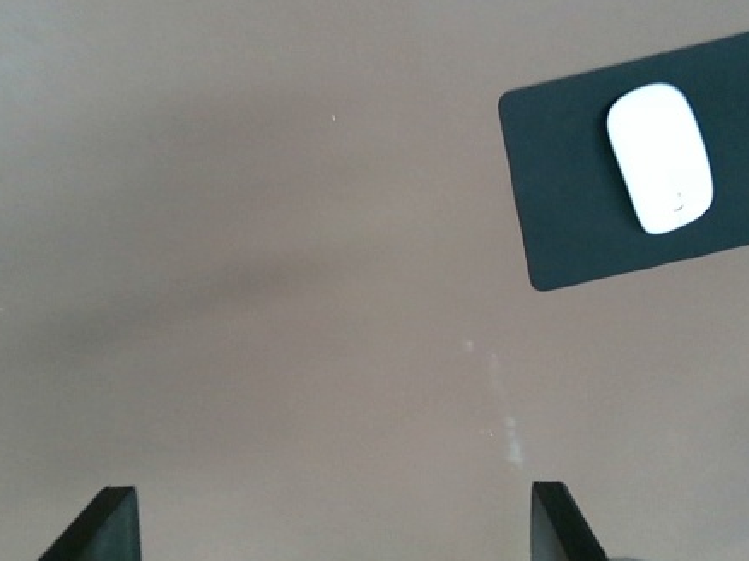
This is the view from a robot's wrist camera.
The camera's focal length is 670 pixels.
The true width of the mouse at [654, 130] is 0.06 meters.
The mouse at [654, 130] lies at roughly 0.46 meters from the camera.
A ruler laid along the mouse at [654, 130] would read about 0.11 meters.
